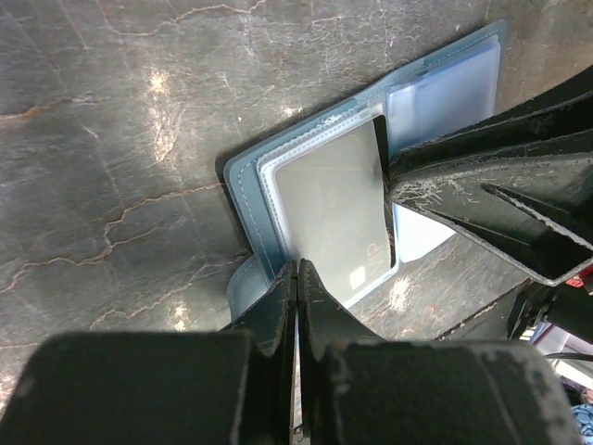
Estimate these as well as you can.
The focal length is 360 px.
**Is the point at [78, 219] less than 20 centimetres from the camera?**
yes

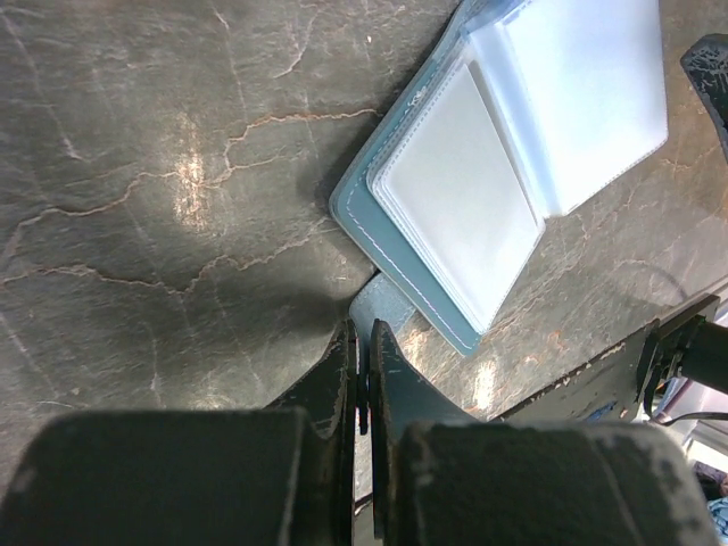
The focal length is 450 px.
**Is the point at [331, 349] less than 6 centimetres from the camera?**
no

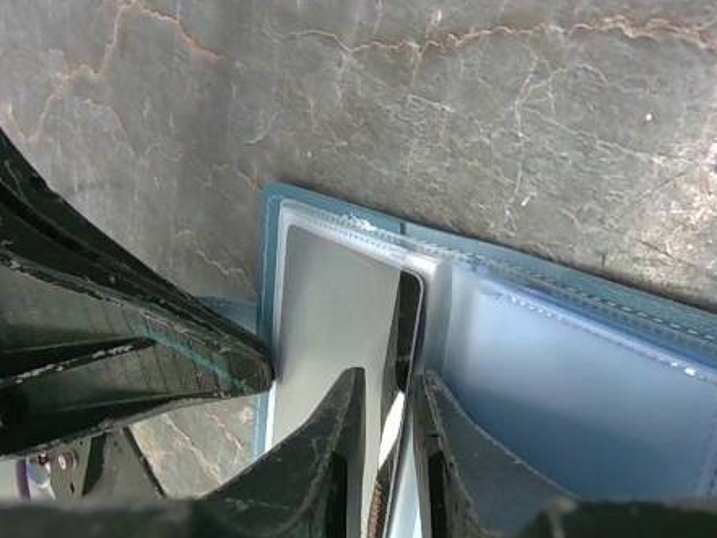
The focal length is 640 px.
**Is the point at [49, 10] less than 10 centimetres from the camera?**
no

